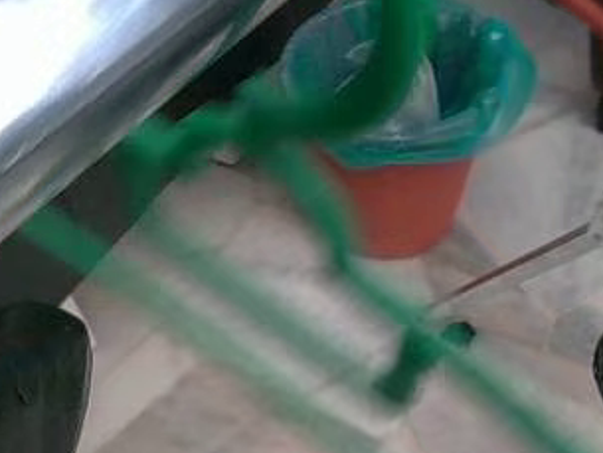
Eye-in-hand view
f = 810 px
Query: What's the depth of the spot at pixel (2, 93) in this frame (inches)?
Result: 3.6 inches.
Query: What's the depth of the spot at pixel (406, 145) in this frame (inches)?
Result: 35.2 inches.
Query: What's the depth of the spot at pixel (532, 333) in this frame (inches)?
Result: 40.4 inches.
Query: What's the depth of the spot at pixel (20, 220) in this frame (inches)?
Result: 3.6 inches.
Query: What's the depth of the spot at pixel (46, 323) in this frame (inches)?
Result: 3.7 inches.
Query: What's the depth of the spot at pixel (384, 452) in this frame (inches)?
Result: 36.6 inches.
